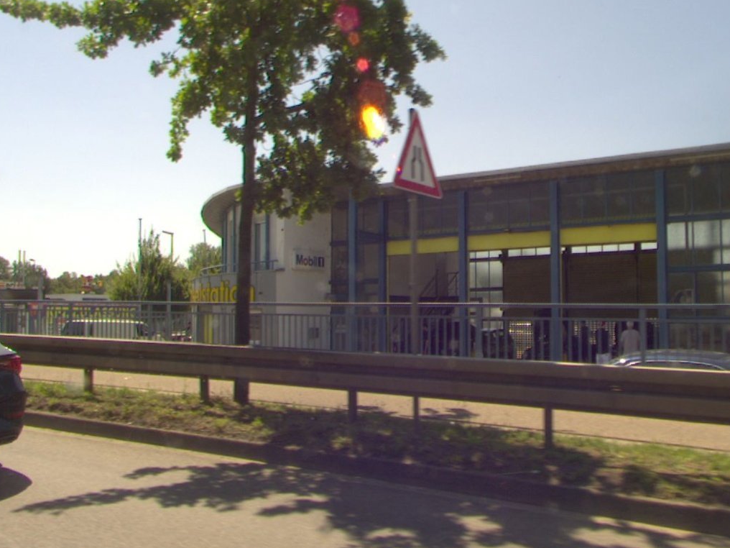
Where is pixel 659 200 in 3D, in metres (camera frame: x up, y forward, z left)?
(1.98, 18.98, -8.20)

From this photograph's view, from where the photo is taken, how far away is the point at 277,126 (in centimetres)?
801

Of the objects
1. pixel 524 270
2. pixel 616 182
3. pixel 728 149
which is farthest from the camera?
pixel 524 270

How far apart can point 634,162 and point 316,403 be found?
1390 cm

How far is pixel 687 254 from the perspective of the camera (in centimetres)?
1874

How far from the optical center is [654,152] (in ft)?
61.5

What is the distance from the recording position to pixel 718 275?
59.7ft

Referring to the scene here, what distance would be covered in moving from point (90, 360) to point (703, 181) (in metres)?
16.2

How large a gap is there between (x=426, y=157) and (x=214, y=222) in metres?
25.2

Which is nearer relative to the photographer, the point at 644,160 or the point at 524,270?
the point at 644,160

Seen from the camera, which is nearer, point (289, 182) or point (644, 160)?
point (289, 182)

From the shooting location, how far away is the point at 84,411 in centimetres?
793

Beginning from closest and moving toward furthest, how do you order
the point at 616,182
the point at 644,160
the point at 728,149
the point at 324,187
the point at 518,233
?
1. the point at 324,187
2. the point at 728,149
3. the point at 644,160
4. the point at 616,182
5. the point at 518,233

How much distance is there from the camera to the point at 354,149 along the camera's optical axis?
8.53 m

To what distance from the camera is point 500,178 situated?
21.2m

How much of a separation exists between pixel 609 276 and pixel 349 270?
12.1 m

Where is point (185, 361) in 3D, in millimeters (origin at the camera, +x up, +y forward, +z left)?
(-888, 7708, 1893)

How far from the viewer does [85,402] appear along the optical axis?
26.8 feet

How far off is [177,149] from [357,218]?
1376 centimetres

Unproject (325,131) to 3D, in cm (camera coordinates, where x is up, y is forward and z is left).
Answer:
(145, 755, 41)

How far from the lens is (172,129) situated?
368 inches

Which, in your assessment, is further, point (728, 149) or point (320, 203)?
point (728, 149)

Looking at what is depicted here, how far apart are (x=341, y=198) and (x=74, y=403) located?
12.5 ft
